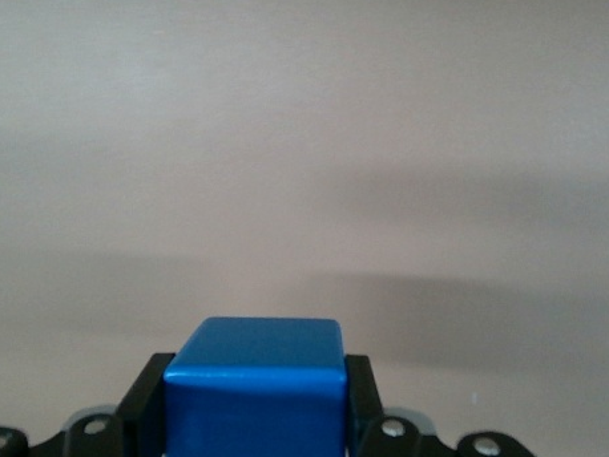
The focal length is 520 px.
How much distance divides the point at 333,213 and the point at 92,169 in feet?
0.491

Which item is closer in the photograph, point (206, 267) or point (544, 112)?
point (544, 112)

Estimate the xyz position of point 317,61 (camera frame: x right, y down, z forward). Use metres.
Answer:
(0.007, -0.095, 0.287)

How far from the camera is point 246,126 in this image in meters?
0.298

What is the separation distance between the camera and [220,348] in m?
0.152

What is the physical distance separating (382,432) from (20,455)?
0.247 feet

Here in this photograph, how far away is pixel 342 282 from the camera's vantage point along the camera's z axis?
1.027ft

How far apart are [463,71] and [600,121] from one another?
0.080m

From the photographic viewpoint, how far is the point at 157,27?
29.1 cm

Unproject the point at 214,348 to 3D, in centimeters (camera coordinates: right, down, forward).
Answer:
(-2.6, 3.5, 15.2)

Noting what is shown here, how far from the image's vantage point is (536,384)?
316mm

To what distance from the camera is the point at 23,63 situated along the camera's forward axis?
301 mm

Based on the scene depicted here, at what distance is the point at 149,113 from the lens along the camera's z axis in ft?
0.989

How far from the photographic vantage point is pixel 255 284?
12.52 inches

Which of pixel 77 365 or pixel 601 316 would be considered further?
pixel 77 365

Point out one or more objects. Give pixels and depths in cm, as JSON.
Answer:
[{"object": "bright blue block", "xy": [254, 401], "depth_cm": 13.8}]

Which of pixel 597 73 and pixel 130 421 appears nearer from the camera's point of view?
pixel 130 421

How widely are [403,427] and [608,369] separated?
0.253 meters
